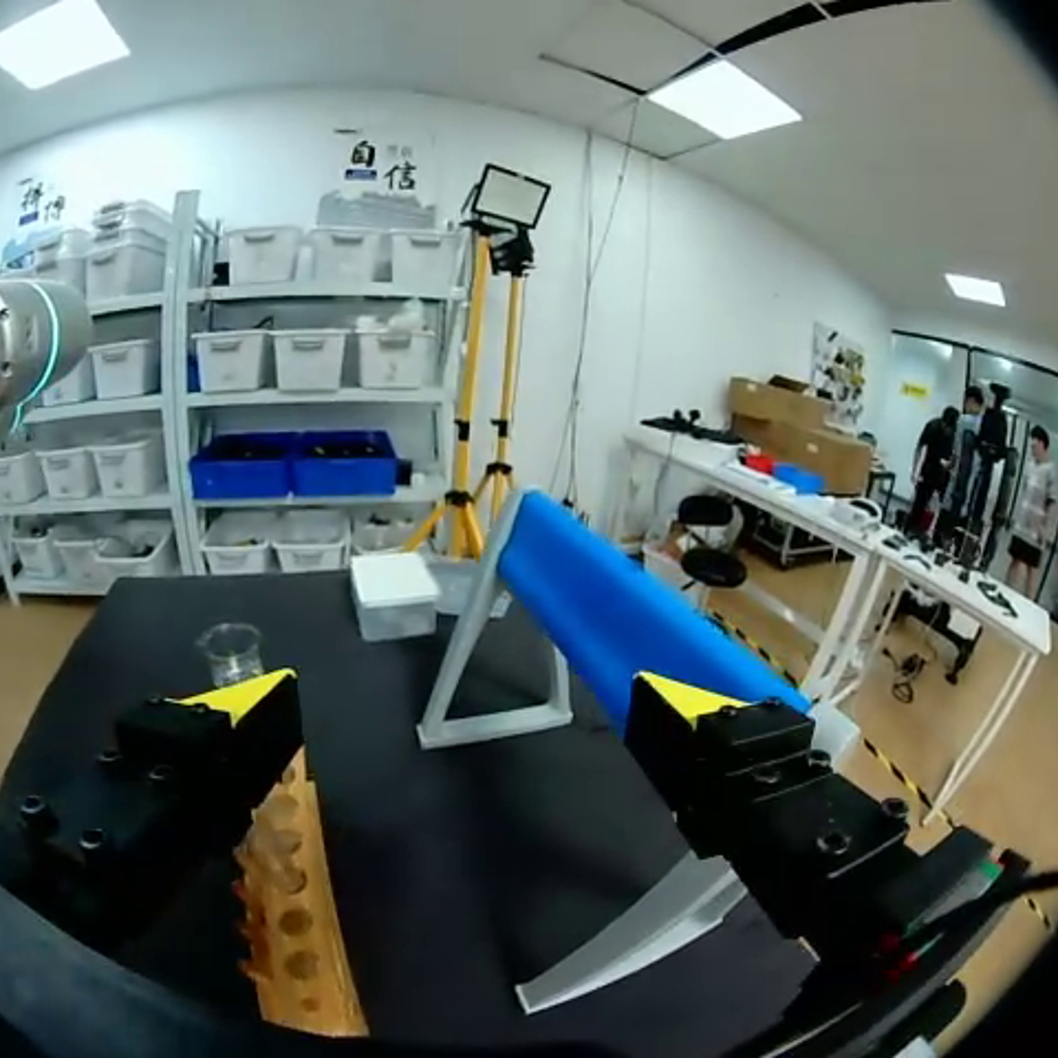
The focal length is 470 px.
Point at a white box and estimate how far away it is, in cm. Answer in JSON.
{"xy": [397, 591], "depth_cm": 59.1}
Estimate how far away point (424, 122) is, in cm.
179.2
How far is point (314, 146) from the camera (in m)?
1.701
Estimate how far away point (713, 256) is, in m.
2.521
